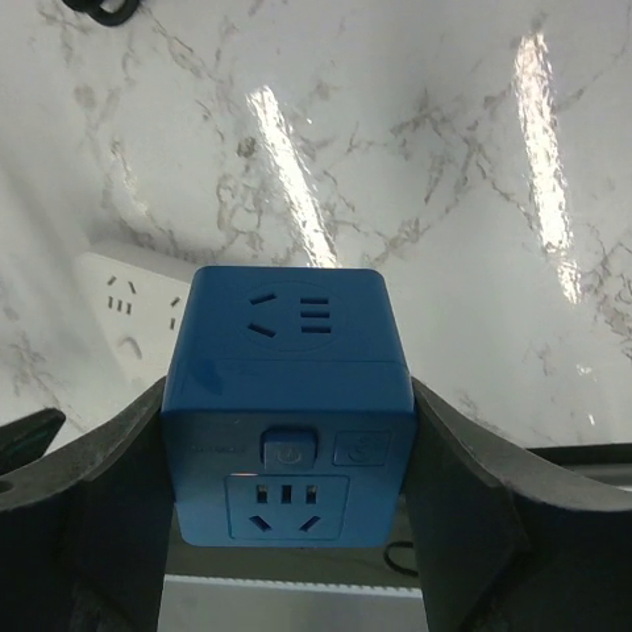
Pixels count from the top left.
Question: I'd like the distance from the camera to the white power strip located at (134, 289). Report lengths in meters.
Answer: Estimated at 0.301 m.

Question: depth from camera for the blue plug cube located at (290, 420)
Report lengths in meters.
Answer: It's about 0.116 m away.

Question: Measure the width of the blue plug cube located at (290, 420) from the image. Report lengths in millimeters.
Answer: It measures about 57 mm.

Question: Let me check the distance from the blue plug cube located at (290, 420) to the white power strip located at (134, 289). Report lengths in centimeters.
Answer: ~21.1 cm

